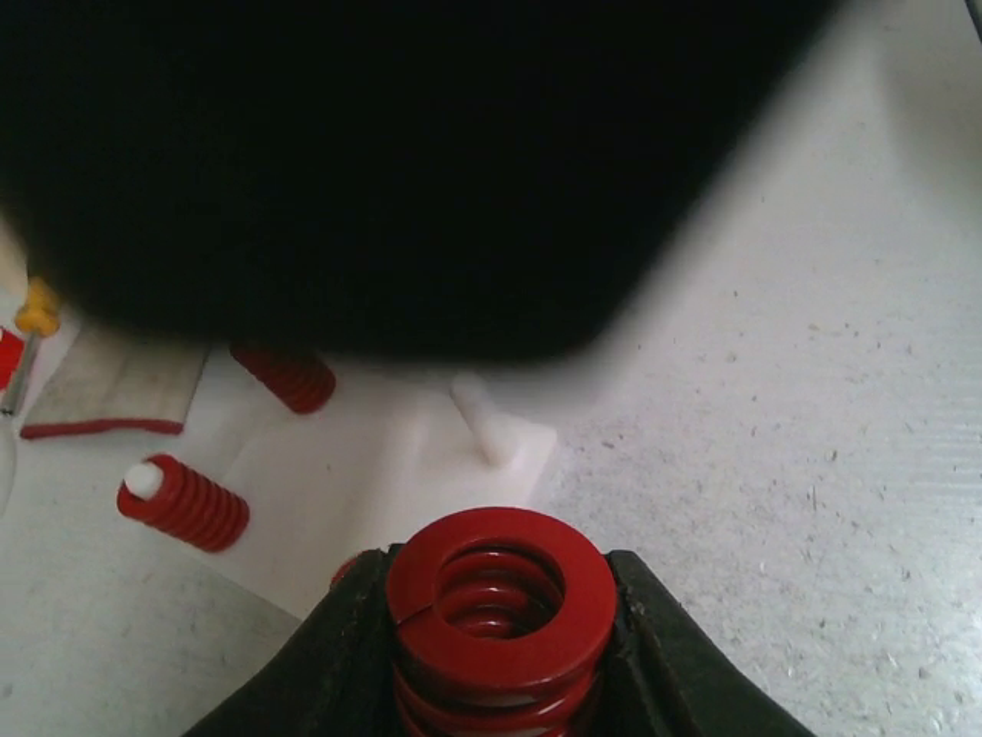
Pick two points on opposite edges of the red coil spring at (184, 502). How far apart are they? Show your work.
Real size ~ 2.9 cm
Endpoints: (169, 534), (199, 474)
Apparent size = sqrt((199 - 169)**2 + (534 - 474)**2) = 67 px
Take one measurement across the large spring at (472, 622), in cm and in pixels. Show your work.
Real size ~ 2.7 cm
Endpoints: (395, 622), (611, 622)
Apparent size = 611 - 395 = 216 px
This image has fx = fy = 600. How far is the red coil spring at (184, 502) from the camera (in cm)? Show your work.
Distance = focal length * real size / apparent size = 600 * 2.9 / 67 = 26.0 cm
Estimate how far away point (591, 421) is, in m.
0.288
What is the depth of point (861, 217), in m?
0.311
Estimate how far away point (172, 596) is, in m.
0.296
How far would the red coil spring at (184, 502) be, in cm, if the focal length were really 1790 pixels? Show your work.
Distance = focal length * real size / apparent size = 1790 * 2.9 / 67 = 77.5 cm
